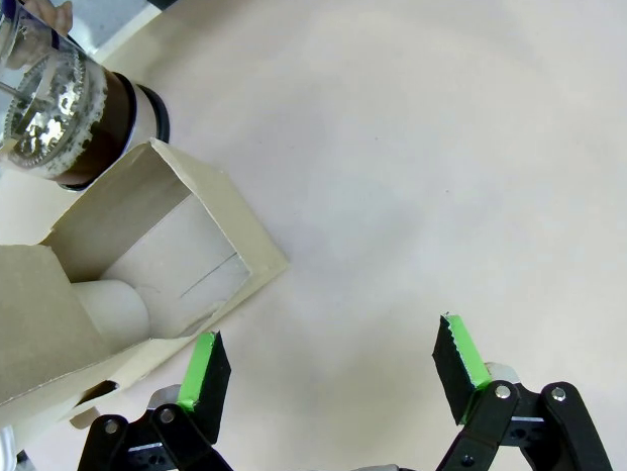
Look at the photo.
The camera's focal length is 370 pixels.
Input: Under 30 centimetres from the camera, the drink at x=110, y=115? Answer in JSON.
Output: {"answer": true}
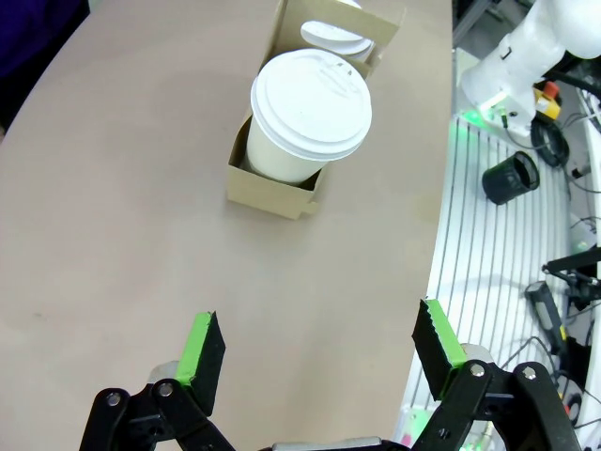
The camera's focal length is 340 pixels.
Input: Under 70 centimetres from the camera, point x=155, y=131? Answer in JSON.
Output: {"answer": true}
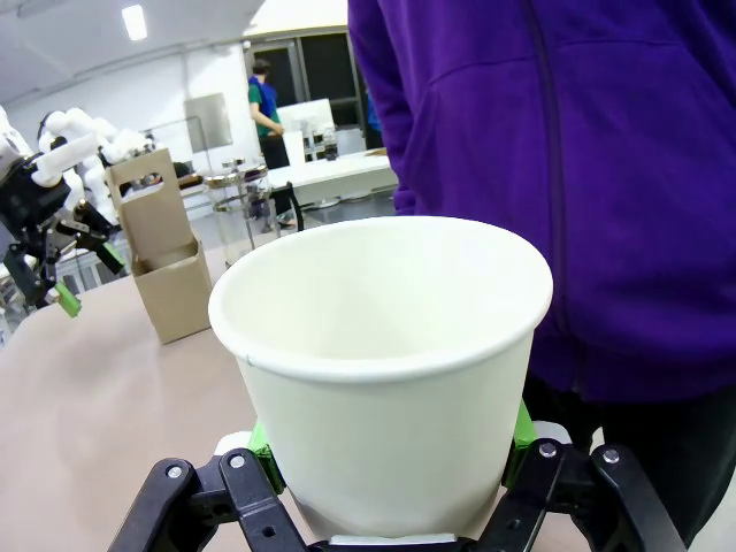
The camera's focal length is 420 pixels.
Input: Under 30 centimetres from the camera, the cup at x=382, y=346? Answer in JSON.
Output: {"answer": true}
